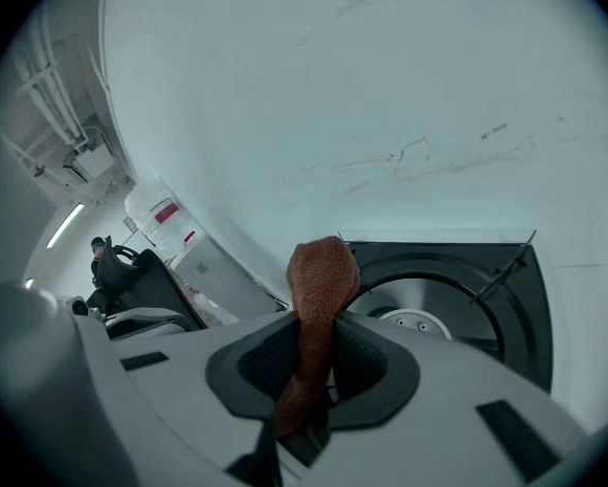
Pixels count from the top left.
> Give me the depth of the surface at 198,270. A rough figure will do. Write numbers in words.
Nine hundred two millimetres.
> Please compare the reddish cloth at pixel 321,273 and the surface at 297,186 and say which is nearer to the camera.
The reddish cloth at pixel 321,273.
> Which is nearest the camera out of the surface at 268,230 and the surface at 287,332?
The surface at 287,332.
